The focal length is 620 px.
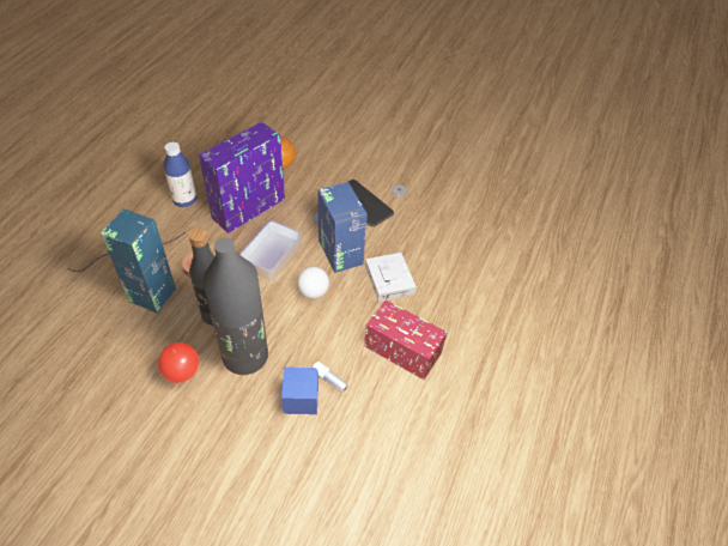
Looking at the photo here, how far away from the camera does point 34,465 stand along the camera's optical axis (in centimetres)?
99.3

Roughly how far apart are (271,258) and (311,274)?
0.143 metres

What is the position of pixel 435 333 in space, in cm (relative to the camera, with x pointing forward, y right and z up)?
(111.1, 12.6, -10.8)

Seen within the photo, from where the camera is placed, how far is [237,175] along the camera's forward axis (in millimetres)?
1250

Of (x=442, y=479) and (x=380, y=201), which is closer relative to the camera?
(x=442, y=479)

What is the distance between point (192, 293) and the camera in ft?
4.042

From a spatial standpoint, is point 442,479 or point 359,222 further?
point 359,222

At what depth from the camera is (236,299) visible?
0.946m

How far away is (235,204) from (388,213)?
0.342 metres

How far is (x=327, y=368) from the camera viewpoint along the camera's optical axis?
3.683 ft

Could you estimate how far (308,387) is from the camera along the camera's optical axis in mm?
1047

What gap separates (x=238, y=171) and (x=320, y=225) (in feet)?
0.660

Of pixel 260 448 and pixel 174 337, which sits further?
pixel 174 337

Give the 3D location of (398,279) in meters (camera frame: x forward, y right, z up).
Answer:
(1.246, 0.067, -0.013)

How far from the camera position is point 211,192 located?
128.0 cm

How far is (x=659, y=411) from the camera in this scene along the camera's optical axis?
1124 millimetres

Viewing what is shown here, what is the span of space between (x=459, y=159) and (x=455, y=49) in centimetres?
49.7
